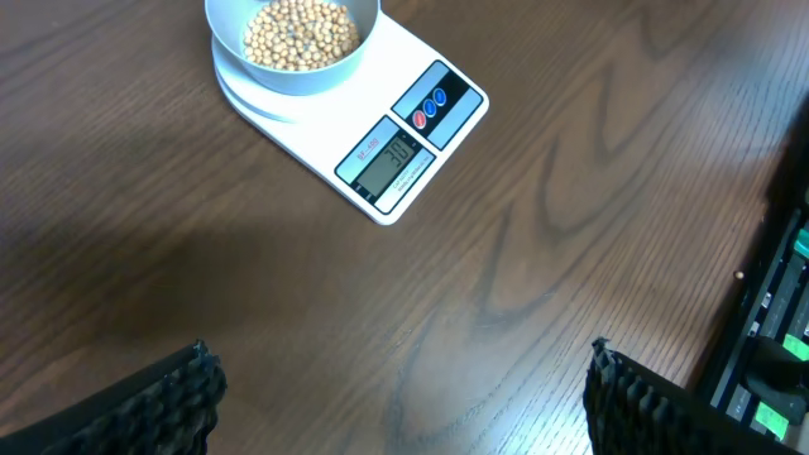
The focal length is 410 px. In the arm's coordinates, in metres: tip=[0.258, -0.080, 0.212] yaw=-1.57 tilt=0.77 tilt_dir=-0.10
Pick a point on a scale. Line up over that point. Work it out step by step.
Scale: pixel (374, 132)
Where the gripper would land: (377, 363)
Gap right in the picture: about -0.008 m
Gap up in the picture: about 0.179 m
Picture right, in the arm's axes = (cos(yaw), sin(yaw)) = (cos(-1.57), sin(-1.57)) = (0.001, -1.000)
Picture up, in the arm's axes = (-sin(yaw), cos(yaw)) = (1.000, 0.001)
Move = gap right * picture right + gap up * picture up = -0.008 * (0.001, -1.000) + 0.179 * (1.000, 0.001) = (0.179, 0.008) m
Target = tip + move = (0.258, -0.080) + (0.179, 0.008) = (0.437, -0.072) m
Length of the move = sqrt(0.179^2 + 0.008^2) = 0.179 m
Lined up to begin with (within 0.02 m)? 0.179 >= 0.02, so no
